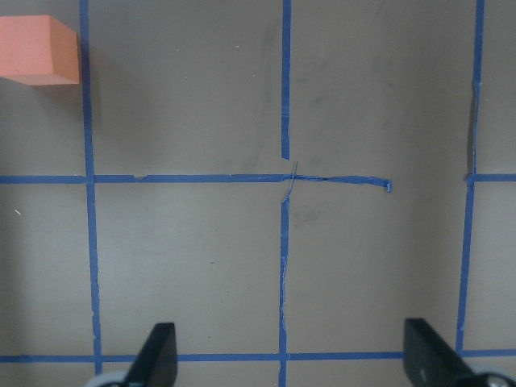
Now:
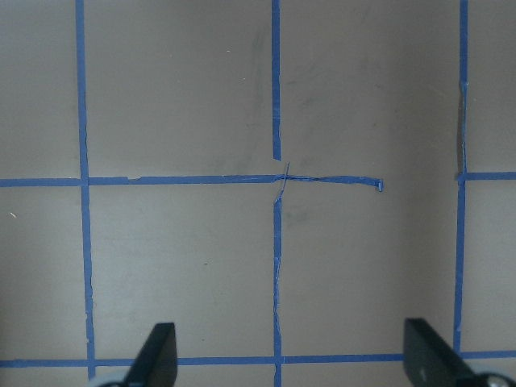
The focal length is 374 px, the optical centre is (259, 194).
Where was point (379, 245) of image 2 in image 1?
[386, 245]
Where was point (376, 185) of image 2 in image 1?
[384, 185]
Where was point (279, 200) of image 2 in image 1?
[287, 199]
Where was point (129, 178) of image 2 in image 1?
[135, 176]
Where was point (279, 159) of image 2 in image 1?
[287, 158]
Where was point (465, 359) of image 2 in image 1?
[466, 359]
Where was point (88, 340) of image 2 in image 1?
[94, 337]
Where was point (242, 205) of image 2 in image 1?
[249, 205]
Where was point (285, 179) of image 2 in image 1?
[293, 178]
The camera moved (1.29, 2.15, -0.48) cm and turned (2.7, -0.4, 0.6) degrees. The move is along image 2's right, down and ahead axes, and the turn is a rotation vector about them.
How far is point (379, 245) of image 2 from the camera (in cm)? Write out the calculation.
Same point in image 1: (386, 245)
Lens distortion: small
Without the rotation = (386, 245) rotated by (-2.7, 0.4, -0.6) degrees = (391, 262)
Shift in y = 262 - 245 = 17 px
Pixels from centre = 262 - 194 = 68 px
Depth = (focal length · move down - pixels from centre · move ahead) / shift = (374 · 2.15 - 68 · (-0.48)) / 17 = (804.1 - (-32.64)) / 17 = 836.74 / 17 = 49.2 cm
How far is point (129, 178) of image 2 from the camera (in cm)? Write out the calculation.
Same point in image 1: (135, 176)
Lens distortion: small
Without the rotation = (135, 176) rotated by (-2.7, 0.4, -0.6) degrees = (138, 195)
Shift in y = 195 - 178 = 17 px
Pixels from centre = 195 - 194 = 1 px
Depth = (focal length · move down - pixels from centre · move ahead) / shift = (374 · 2.15 - 1 · (-0.48)) / 17 = (804.1 - (-0.48)) / 17 = 804.58 / 17 = 47.3 cm
